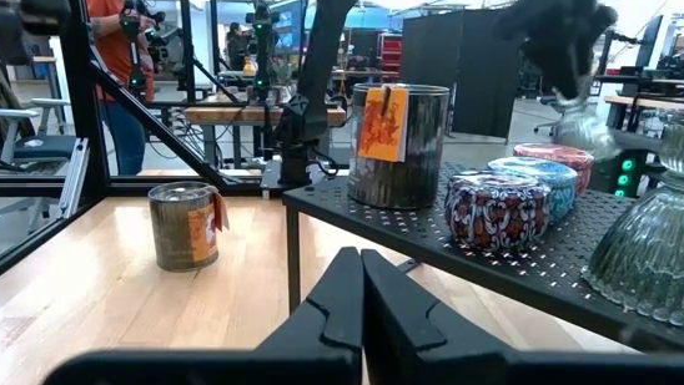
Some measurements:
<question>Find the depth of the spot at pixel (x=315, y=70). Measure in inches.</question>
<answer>roughly 26.1 in</answer>
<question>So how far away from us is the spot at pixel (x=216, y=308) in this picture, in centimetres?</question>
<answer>roughly 41.4 cm</answer>
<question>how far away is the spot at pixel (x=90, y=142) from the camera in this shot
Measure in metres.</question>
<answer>roughly 0.710 m</answer>
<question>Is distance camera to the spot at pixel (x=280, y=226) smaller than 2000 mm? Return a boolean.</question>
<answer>true</answer>
